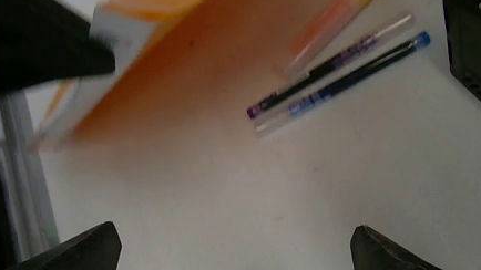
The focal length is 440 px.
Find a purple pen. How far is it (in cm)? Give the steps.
Location: (401, 21)
Edges: (248, 115), (413, 15)
Apparent size = √((413 - 248)² + (115 - 15)²) = 193 px
Real size ≈ 14.3 cm
Depth = focal length × real size / apparent size = 440 × 14.3 / 193 = 32.6 cm
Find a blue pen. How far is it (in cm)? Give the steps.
Location: (278, 117)
Edges: (256, 129), (429, 38)
Apparent size = √((429 - 256)² + (129 - 38)²) = 195 px
Real size ≈ 14.3 cm
Depth = focal length × real size / apparent size = 440 × 14.3 / 195 = 32.3 cm
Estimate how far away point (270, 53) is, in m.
0.367
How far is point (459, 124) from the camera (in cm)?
28.1
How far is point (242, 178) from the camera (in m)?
0.345
